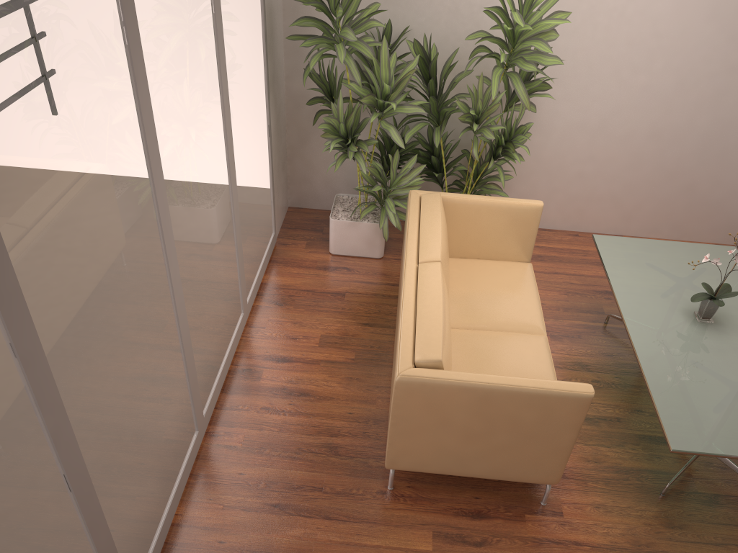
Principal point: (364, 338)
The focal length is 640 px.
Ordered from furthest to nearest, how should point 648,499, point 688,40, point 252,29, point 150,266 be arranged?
1. point 688,40
2. point 252,29
3. point 648,499
4. point 150,266

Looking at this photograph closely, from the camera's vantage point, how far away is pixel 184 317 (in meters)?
2.94

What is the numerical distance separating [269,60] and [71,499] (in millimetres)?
3266

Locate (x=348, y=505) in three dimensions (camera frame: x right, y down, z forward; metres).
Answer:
(-0.08, 0.83, 3.17)

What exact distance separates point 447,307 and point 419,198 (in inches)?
43.9

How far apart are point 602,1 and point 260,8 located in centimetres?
229

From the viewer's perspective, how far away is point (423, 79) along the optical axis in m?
4.29

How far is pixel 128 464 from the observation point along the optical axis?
8.04 ft

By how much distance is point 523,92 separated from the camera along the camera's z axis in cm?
388

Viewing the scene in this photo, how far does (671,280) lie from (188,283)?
282 cm

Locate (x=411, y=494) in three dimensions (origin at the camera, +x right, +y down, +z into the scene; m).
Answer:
(0.24, 0.80, 3.24)

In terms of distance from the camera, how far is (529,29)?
376cm

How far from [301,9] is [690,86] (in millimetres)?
2834

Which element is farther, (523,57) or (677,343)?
(523,57)

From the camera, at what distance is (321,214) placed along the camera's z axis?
5.39m

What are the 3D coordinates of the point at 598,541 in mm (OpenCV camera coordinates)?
(1133, 986, 3079)

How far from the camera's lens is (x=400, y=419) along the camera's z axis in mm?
2904

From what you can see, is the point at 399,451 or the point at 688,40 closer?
the point at 399,451

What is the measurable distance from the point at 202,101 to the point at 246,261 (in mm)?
1302

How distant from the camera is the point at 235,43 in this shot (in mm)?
3368

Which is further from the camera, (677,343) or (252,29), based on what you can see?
(252,29)

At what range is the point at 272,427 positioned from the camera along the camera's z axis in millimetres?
3542

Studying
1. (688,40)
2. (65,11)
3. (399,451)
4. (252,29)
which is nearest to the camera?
(65,11)
